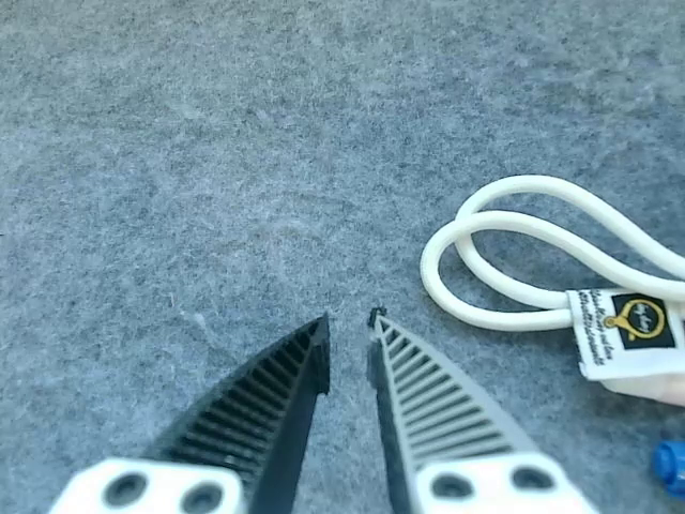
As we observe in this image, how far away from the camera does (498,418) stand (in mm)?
86

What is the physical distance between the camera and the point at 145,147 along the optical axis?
19.5 cm

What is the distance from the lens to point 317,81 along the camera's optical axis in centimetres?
19.6

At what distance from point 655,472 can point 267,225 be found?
0.14 m

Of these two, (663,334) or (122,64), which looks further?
(122,64)

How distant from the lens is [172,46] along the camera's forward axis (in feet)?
0.69

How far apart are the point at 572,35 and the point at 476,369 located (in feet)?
0.45

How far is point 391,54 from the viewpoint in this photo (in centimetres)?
19.6

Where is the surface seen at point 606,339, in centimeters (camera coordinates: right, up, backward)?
(7.6, -2.2, -14.0)

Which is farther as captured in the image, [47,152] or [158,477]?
[47,152]

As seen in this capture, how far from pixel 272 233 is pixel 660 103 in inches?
5.85

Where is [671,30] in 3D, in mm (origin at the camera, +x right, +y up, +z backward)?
(127, 90, -185)

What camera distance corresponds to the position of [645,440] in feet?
0.46

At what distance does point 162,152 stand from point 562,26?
167 millimetres

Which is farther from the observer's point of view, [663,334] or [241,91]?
[241,91]

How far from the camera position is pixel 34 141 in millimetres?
202

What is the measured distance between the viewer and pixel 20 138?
0.20 metres

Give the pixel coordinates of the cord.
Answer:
(501,283)
